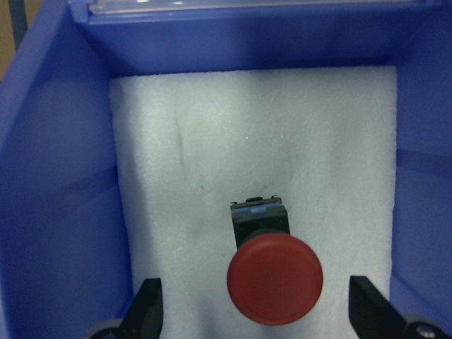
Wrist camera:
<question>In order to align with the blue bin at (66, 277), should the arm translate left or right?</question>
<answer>left</answer>
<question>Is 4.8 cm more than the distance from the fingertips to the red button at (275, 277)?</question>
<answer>Yes</answer>
